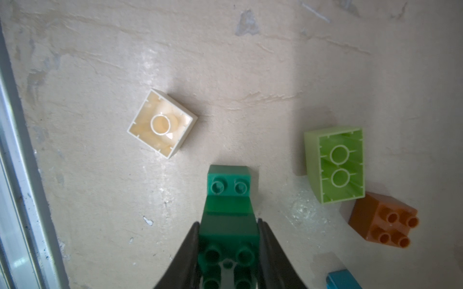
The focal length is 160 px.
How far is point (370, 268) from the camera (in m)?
0.148
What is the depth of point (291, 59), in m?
0.116
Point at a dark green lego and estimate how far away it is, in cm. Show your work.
Position in the image: (229, 232)
Endpoints: (200, 226), (257, 228)
Apparent span = √((257 - 200)² + (228 - 226)²) = 57 px
Real span ≈ 3.1 cm
Depth = focal length · real span / apparent span = 160 · 3.1 / 57 = 8.7 cm
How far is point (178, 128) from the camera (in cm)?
11.1
